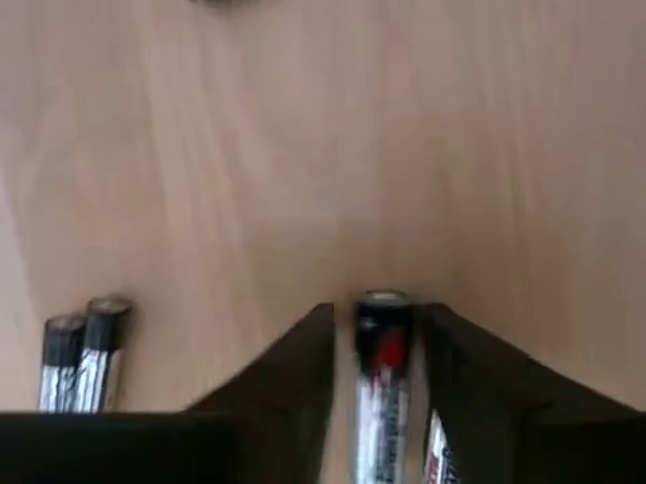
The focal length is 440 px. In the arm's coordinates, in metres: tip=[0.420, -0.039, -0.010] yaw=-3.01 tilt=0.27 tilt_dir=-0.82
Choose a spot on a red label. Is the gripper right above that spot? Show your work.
Red label: pixel (384, 358)
Where the gripper would land: (388, 322)
Gap right in the image ≈ 0.000 m
Gap up in the image ≈ -0.004 m
Image right, in the arm's axes = (cos(yaw), sin(yaw)) = (cos(-3.01), sin(-3.01)) = (-0.991, -0.131)
Image up, in the arm's axes = (-sin(yaw), cos(yaw)) = (0.131, -0.991)
Move = gap right × image right + gap up × image up = 0.000 × (-0.991, -0.131) + (-0.004) × (0.131, -0.991) = (-0.001, 0.004) m
Target = tip + move = (0.420, -0.039) + (-0.001, 0.004) = (0.419, -0.035) m
Length of the move = √((-0.001)² + 0.004²) = 0.004 m
Lined up (within 0.02 m)? 0.004 < 0.02, so yes
